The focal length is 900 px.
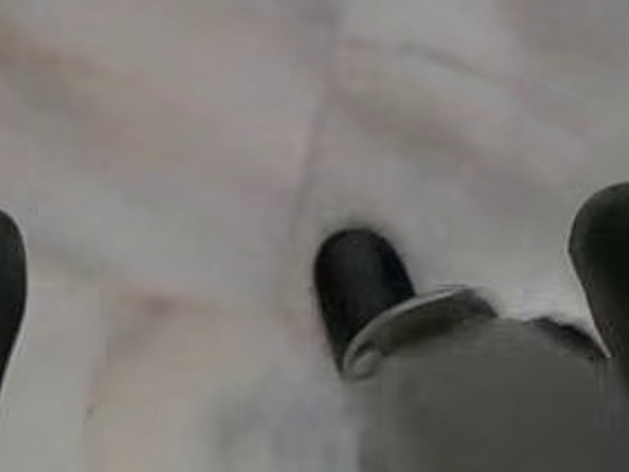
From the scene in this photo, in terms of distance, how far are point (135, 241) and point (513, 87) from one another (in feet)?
0.933

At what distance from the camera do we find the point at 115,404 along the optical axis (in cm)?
63.3

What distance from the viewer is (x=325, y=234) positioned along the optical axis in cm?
63.1

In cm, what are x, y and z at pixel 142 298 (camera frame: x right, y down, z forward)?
(-12.1, 4.4, 62.8)

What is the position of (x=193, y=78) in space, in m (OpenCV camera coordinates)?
(-0.085, -0.110, 0.617)

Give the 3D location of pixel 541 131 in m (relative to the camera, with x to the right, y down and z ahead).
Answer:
(0.158, -0.074, 0.632)

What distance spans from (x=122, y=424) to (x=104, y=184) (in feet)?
0.560

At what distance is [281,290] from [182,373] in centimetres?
9.2

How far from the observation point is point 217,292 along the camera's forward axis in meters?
0.630

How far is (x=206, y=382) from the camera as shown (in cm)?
63.5

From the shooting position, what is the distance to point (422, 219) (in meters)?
0.633

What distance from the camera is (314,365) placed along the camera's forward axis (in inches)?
25.12

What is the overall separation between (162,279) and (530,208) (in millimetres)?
262

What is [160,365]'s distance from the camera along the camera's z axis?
0.632 meters

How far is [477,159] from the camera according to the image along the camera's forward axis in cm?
63.2

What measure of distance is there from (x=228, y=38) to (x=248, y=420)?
0.881 ft

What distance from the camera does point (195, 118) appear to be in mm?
619

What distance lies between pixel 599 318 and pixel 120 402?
1.845 feet
